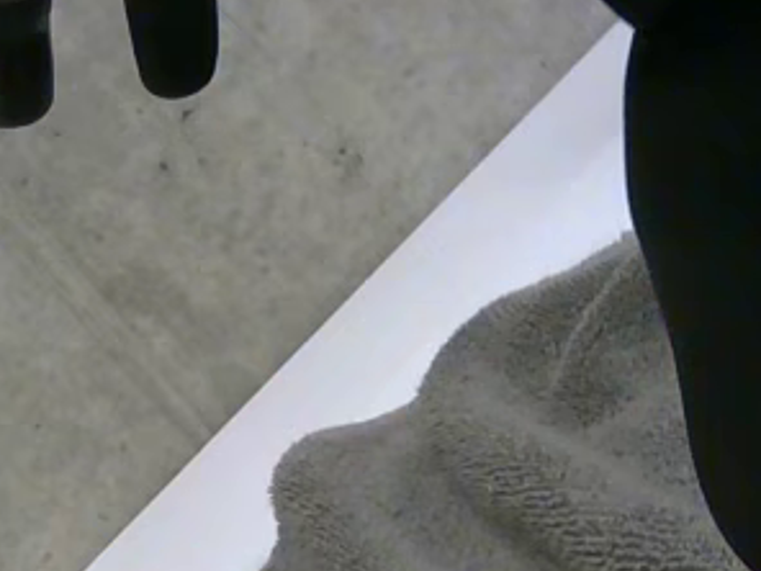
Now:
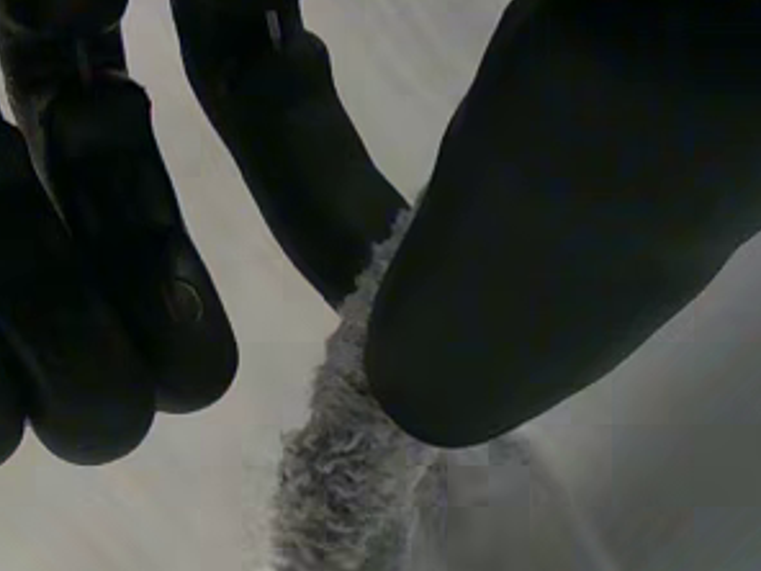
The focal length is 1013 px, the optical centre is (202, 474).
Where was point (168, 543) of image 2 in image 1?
out of view
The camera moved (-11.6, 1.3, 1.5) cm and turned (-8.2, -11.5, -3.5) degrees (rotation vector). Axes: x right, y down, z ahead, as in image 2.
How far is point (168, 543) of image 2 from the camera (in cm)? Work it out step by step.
Match in image 1: out of view, so can't triangulate
Depth ≈ 63.2 cm
